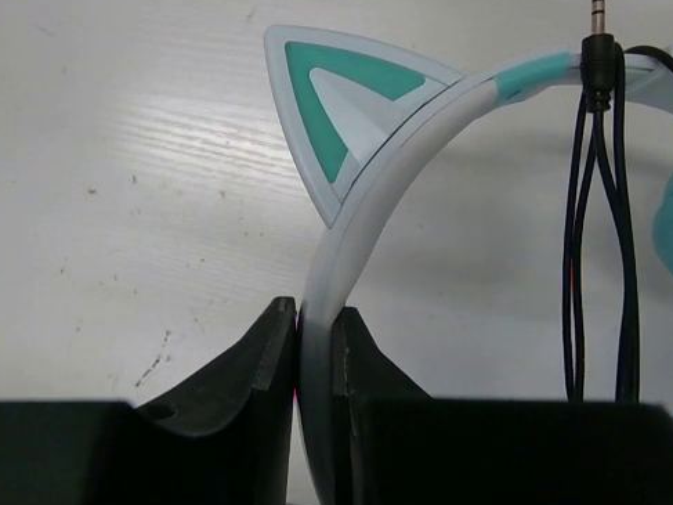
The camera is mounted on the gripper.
1. distance from camera to the spot at (415, 93)?
Options: 5.3 cm | 13.4 cm | 8.4 cm
13.4 cm
2. Give the depth of the spot at (647, 17) relative to the camera.
Options: 18.4 cm | 28.2 cm
28.2 cm
3. How far into the scene is the spot at (499, 93), counting from the camera?
Options: 24.0 cm | 13.6 cm
13.6 cm
4. Distance between the spot at (351, 228) and the spot at (415, 93) please
Options: 0.8 cm | 3.8 cm | 1.8 cm | 0.4 cm
3.8 cm
5. If I drew a straight line from the spot at (499, 93) to the spot at (348, 201), how long would it be?
Options: 0.5 cm | 1.1 cm | 4.7 cm | 2.2 cm
4.7 cm
6. Which sits further from the lens, the spot at (348, 201) or the spot at (162, 112)?
Options: the spot at (348, 201) | the spot at (162, 112)
the spot at (162, 112)
